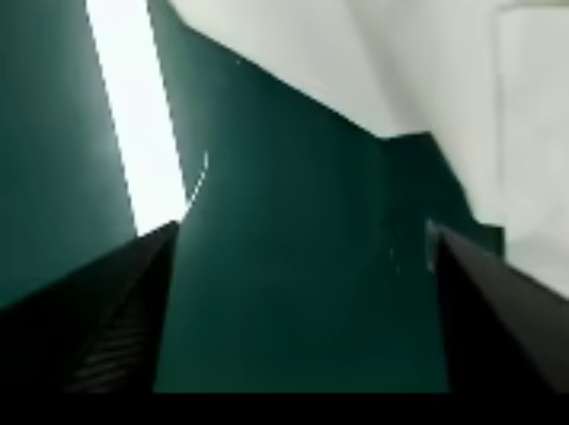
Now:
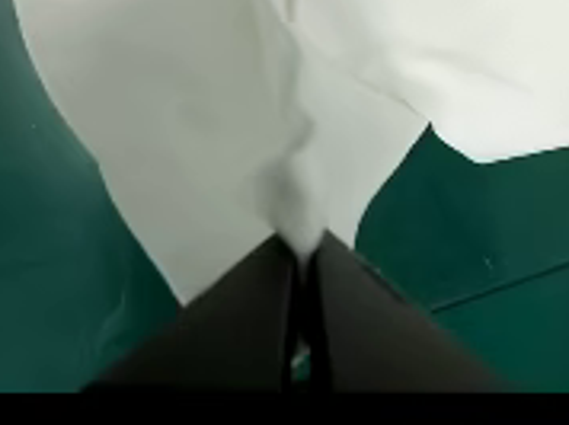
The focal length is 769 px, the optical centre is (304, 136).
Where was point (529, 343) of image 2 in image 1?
out of view
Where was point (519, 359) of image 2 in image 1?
out of view
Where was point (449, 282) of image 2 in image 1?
out of view
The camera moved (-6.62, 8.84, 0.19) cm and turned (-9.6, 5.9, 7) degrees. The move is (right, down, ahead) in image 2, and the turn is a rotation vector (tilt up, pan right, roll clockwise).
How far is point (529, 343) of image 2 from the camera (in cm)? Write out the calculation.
Match in image 1: out of view, so can't triangulate
Depth by eye ≈ 49.9 cm
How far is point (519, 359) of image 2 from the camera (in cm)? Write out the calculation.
Match in image 1: out of view, so can't triangulate
Depth by eye ≈ 50.5 cm
